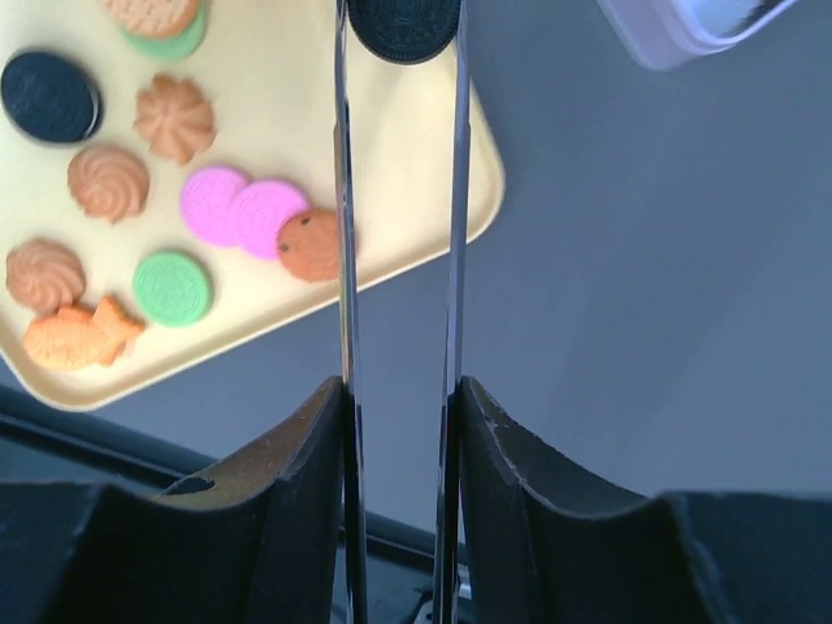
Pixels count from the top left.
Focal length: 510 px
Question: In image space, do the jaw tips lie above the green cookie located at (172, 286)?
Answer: no

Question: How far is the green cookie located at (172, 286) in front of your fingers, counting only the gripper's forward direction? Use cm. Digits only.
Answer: 11.7

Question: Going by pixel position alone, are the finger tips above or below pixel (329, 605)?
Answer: above

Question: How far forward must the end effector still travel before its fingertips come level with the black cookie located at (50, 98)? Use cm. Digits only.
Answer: 16.8

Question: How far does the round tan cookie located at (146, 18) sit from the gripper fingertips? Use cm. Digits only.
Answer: 22.4

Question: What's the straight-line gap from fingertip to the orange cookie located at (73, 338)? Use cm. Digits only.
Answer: 23.4

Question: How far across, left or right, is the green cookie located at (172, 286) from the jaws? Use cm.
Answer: 13.4 to the left

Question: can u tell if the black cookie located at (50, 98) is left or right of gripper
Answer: left

